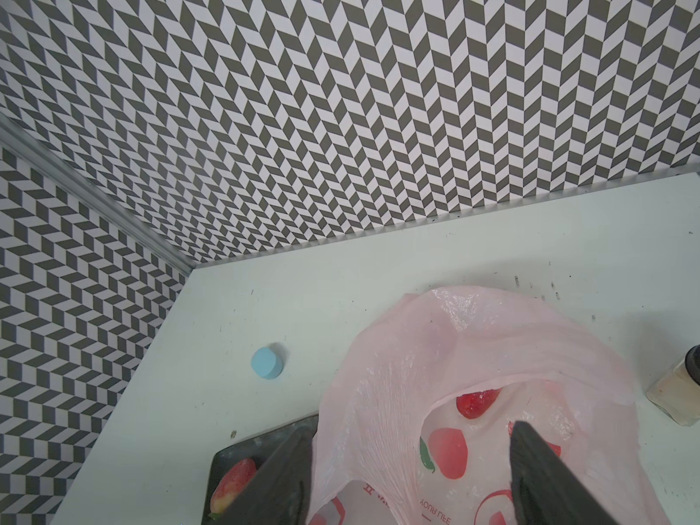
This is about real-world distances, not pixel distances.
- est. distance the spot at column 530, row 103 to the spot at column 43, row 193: 86.4 cm
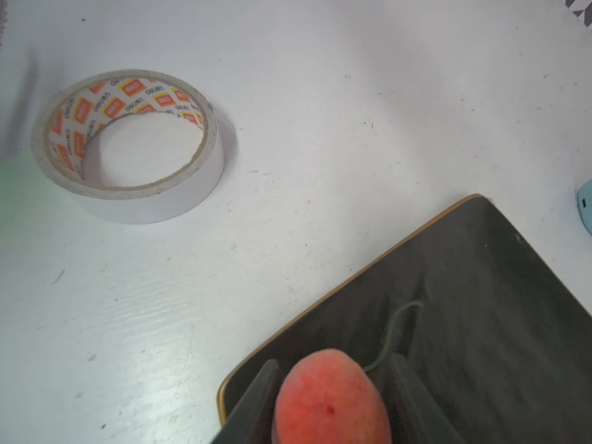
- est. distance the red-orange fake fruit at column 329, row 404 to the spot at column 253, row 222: 11.2 cm
